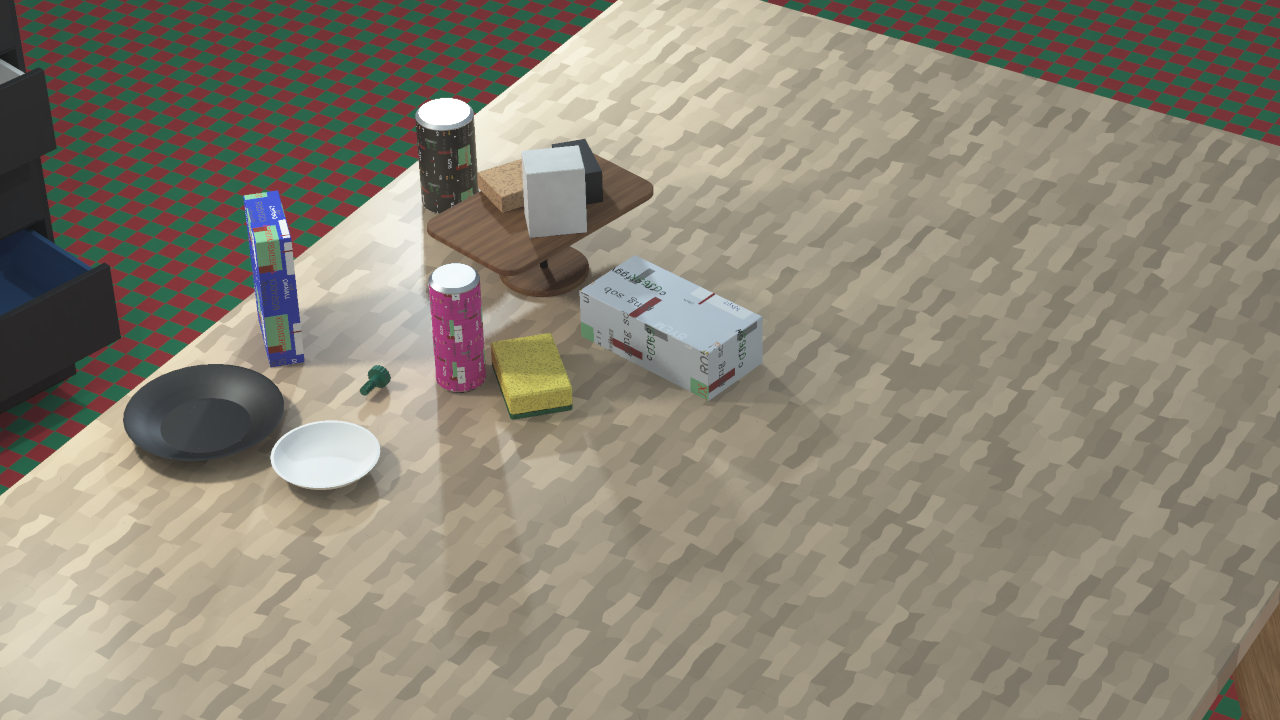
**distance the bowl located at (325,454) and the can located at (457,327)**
~0.6ft

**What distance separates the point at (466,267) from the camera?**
9.9ft from the camera.

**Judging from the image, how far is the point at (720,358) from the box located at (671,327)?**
roughly 0.2ft

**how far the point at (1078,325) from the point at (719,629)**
approx 2.0ft

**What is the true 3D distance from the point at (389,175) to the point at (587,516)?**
The distance is about 7.1ft.

